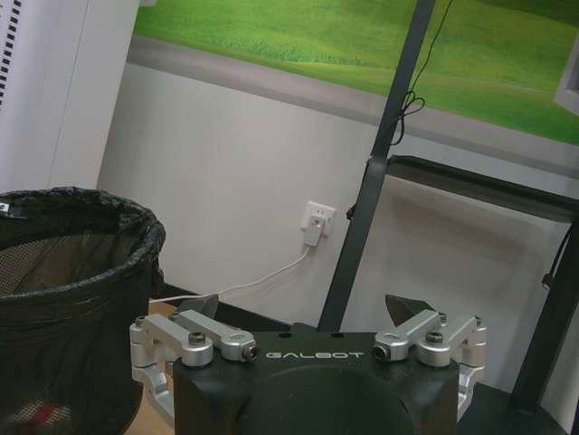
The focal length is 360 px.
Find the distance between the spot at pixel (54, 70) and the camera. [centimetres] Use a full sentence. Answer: The distance from the camera to the spot at pixel (54, 70) comes out to 65.9 cm.
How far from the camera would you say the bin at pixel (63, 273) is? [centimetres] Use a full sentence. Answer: From the viewpoint of this photo, the bin at pixel (63, 273) is 46.1 cm away.
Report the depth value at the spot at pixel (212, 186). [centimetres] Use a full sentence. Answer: The spot at pixel (212, 186) lies at roughly 107.2 cm from the camera.
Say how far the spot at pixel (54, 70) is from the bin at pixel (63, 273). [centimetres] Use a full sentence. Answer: The distance separating the spot at pixel (54, 70) and the bin at pixel (63, 273) is roughly 42.9 cm.
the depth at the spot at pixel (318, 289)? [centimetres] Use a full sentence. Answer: The spot at pixel (318, 289) is at a depth of 105.3 cm.
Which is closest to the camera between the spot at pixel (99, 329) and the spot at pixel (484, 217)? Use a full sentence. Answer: For the spot at pixel (99, 329) versus the spot at pixel (484, 217), closer to the camera is the spot at pixel (99, 329).
